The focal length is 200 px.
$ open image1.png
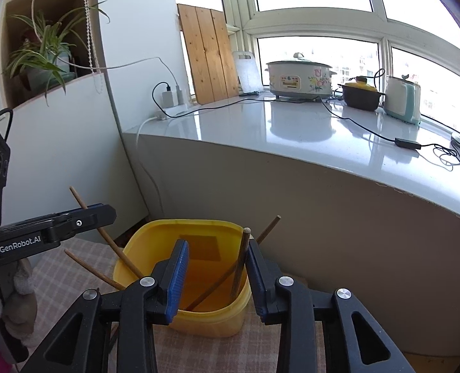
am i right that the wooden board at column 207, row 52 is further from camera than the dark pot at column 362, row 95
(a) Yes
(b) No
a
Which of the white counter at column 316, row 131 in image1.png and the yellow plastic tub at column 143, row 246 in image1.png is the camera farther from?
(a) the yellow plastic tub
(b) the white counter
b
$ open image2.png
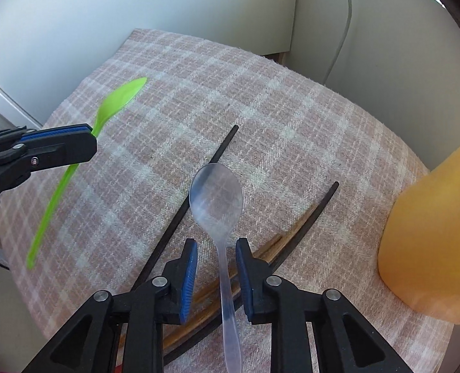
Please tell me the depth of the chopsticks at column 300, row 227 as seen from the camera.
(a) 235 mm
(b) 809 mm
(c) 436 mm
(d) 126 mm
d
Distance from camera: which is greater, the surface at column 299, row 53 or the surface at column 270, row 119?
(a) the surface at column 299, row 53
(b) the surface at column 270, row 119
a
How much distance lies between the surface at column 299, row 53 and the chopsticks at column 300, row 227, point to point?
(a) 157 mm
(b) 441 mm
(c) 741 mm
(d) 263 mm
b
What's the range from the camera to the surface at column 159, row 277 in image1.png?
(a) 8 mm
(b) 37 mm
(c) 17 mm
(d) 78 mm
d
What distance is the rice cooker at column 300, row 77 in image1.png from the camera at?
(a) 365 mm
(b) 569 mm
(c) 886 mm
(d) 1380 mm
b
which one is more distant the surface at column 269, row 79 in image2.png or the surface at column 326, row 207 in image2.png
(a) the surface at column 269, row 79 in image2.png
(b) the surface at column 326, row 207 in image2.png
a
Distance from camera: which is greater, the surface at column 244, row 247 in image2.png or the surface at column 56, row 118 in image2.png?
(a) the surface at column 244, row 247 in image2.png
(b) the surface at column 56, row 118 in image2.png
b
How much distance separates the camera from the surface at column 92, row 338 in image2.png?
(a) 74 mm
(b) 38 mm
b
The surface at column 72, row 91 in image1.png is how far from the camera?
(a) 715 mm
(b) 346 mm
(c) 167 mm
b
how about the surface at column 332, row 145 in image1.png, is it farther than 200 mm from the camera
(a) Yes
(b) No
a
